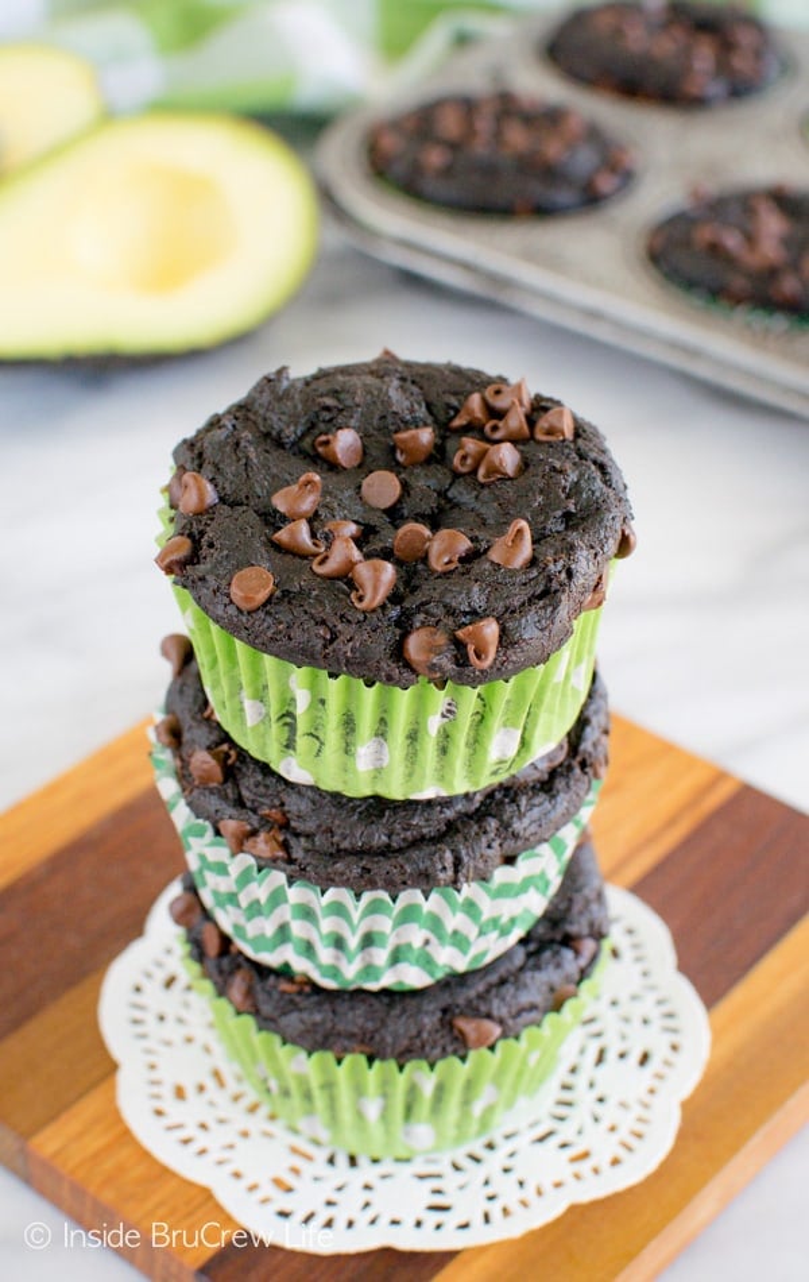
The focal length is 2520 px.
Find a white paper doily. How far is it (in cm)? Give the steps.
Position in the image: (428, 1190)
Edges: (126, 1120), (692, 1088)
Apparent size = √((692 − 126)² + (1120 − 1088)²) = 567 px
True size ≈ 9.7 cm
Depth = focal length × true size / apparent size = 2520 × 9.7 / 567 = 43.1 cm
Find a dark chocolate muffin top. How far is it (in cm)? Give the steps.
Position in the image: (397, 522)
Edges: (178, 514), (631, 535)
Apparent size = √((631 − 178)² + (535 − 514)²) = 453 px
True size ≈ 6.9 cm
Depth = focal length × true size / apparent size = 2520 × 6.9 / 453 = 38.4 cm
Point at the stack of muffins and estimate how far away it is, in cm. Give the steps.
Position in the image: (391, 740)
Edges: (386, 351), (391, 1155)
Apparent size = √((391 − 386)² + (1155 − 351)²) = 804 px
True size ≈ 12.6 cm
Depth = focal length × true size / apparent size = 2520 × 12.6 / 804 = 39.5 cm
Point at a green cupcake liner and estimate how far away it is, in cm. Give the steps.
Position in the image: (367, 918)
Edges: (197, 889), (533, 922)
Apparent size = √((533 − 197)² + (922 − 889)²) = 338 px
True size ≈ 5.5 cm
Depth = focal length × true size / apparent size = 2520 × 5.5 / 338 = 41.0 cm
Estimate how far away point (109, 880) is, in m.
0.477
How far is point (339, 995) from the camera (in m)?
0.417
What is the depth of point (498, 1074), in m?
0.424
